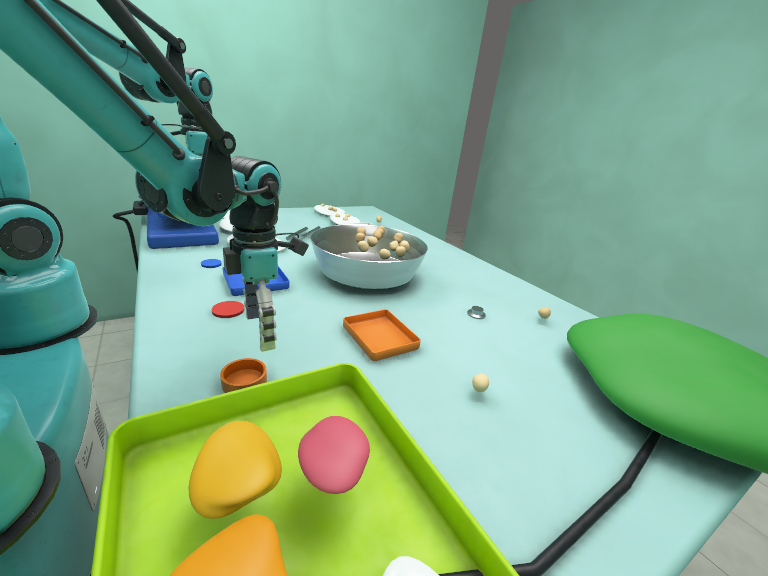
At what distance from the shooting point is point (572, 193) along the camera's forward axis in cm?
271.5

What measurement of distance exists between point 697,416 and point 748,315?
6.814 feet

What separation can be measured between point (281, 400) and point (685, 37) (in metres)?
2.897

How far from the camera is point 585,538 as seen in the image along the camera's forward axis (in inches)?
18.31

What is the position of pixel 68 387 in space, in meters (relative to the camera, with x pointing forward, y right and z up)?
(0.485, -0.435, -0.137)

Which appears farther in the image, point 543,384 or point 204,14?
point 204,14

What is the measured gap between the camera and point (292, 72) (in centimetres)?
201.1

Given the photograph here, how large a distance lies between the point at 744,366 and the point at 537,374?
0.349m

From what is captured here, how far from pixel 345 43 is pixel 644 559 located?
2498mm

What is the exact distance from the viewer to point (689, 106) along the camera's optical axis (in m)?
2.055

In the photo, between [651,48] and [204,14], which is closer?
[204,14]

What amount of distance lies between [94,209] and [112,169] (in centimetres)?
23.0

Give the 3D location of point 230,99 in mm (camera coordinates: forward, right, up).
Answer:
(1915, -836, 1027)

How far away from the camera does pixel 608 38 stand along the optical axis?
2.364 m

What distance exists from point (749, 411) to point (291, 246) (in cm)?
78.4

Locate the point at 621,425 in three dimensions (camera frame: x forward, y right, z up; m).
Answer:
(0.663, 0.448, -0.259)

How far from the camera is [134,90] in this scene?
2.254ft

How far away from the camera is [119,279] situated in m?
2.002

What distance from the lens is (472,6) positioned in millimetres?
2390

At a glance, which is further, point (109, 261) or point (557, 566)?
point (109, 261)

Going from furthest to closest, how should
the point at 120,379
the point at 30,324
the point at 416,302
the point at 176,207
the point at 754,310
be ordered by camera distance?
the point at 754,310 > the point at 120,379 > the point at 416,302 > the point at 30,324 > the point at 176,207

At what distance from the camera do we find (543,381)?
76.0 centimetres

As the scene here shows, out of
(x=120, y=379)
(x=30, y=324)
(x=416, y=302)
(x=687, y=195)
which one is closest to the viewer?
(x=30, y=324)
